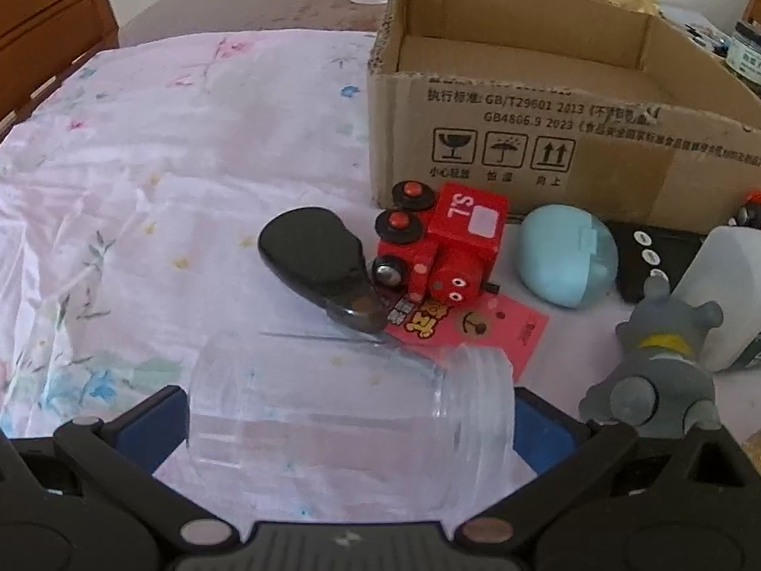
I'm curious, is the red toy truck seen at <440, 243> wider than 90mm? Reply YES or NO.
NO.
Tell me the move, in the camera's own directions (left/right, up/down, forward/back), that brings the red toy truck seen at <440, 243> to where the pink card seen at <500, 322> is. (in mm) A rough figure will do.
26mm right, 31mm down and 5mm forward.
